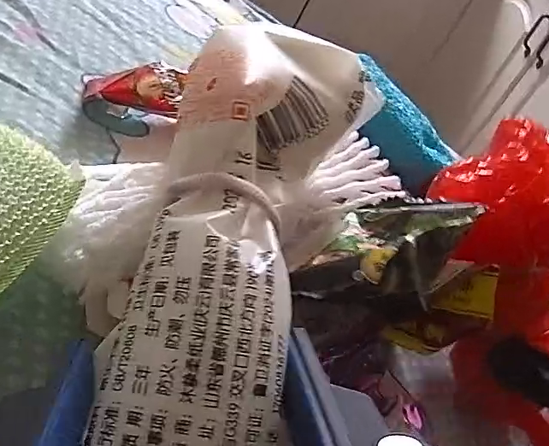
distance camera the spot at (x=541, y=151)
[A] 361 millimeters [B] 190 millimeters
B
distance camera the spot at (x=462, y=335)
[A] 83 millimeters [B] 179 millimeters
B
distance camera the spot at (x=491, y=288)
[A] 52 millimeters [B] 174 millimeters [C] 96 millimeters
B
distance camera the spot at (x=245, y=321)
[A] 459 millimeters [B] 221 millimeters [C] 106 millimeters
C
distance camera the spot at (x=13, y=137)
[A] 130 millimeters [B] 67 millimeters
A
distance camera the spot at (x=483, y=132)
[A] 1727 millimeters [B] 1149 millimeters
B
